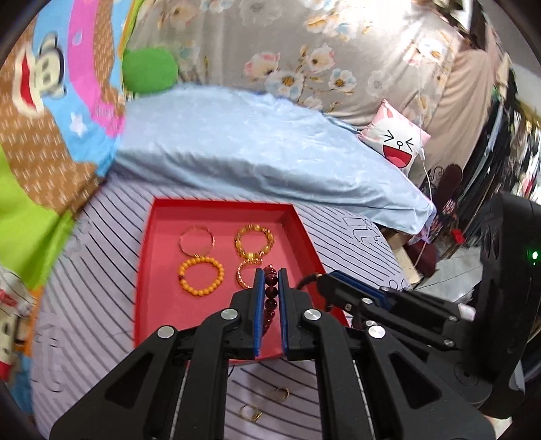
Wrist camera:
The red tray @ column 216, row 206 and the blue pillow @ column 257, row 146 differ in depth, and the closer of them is the red tray.
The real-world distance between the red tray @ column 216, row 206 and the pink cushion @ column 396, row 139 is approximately 1109 mm.
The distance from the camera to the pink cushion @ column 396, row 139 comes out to 963 mm.
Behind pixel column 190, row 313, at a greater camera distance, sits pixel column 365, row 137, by 829 mm.
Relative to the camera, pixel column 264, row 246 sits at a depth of 336 mm.
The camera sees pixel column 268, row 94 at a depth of 1036 mm.
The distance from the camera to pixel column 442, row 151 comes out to 1031 mm.
